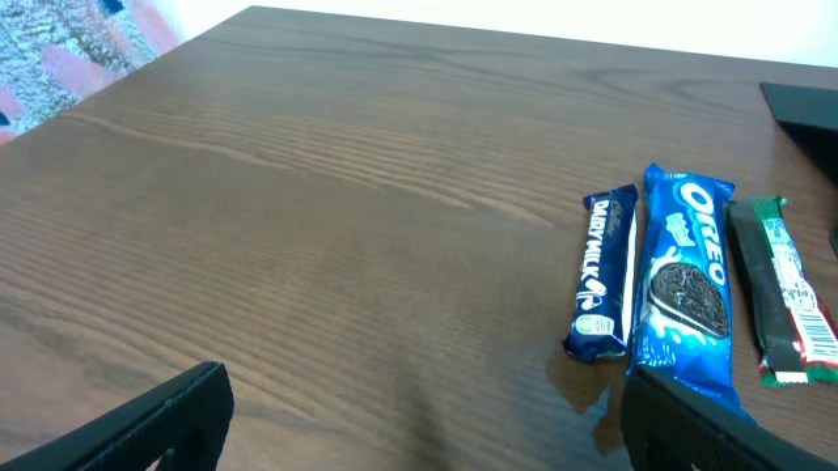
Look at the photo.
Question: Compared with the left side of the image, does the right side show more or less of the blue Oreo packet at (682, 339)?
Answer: more

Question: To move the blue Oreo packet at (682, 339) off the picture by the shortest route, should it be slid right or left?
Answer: right

